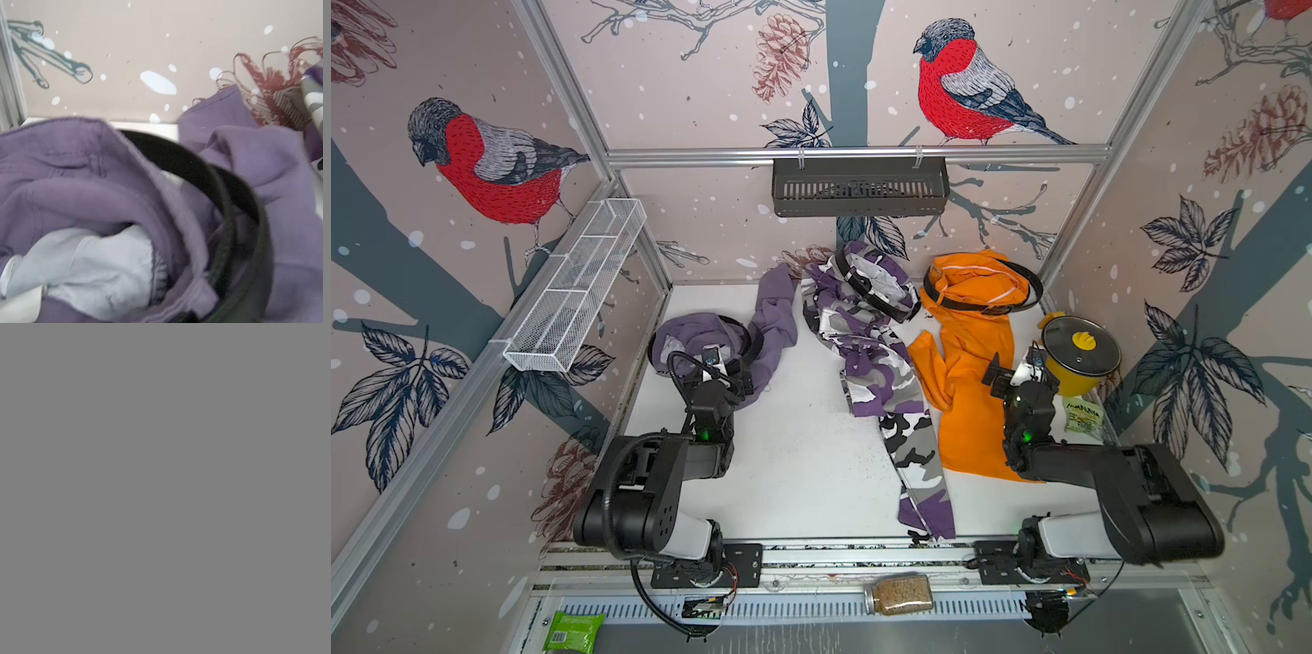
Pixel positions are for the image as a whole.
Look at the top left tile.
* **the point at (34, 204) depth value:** 0.185 metres
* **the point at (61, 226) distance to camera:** 0.182 metres
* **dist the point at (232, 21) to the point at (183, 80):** 0.099 metres
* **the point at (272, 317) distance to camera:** 0.161 metres
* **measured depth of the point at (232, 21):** 0.426 metres
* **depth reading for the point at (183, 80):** 0.465 metres
